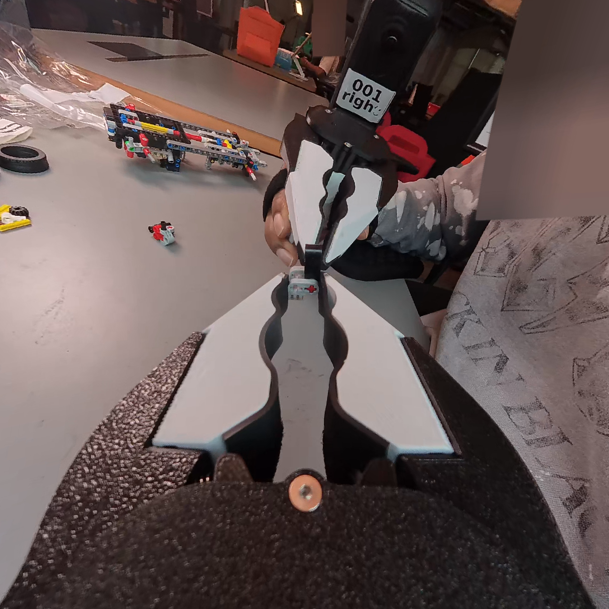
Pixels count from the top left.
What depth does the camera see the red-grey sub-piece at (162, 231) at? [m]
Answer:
0.294
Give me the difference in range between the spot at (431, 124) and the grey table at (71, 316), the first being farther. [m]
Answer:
0.997
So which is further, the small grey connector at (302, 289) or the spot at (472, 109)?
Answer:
spot at (472, 109)
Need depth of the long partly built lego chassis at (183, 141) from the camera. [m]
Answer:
0.407
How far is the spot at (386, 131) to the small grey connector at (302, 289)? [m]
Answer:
1.006
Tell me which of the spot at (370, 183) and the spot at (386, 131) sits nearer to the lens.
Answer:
spot at (370, 183)
